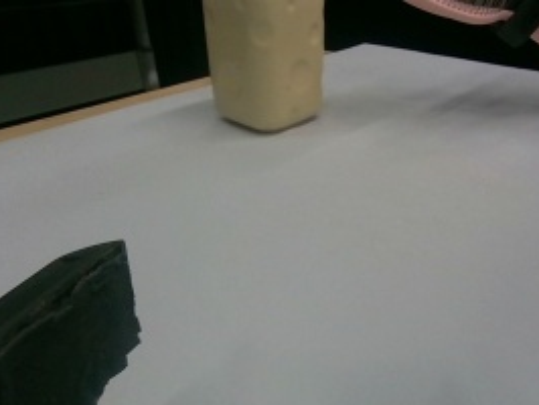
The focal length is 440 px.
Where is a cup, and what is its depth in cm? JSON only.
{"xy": [264, 61], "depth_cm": 35.6}
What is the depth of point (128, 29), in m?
1.749
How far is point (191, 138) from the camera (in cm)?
39.1
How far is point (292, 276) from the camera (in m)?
0.232
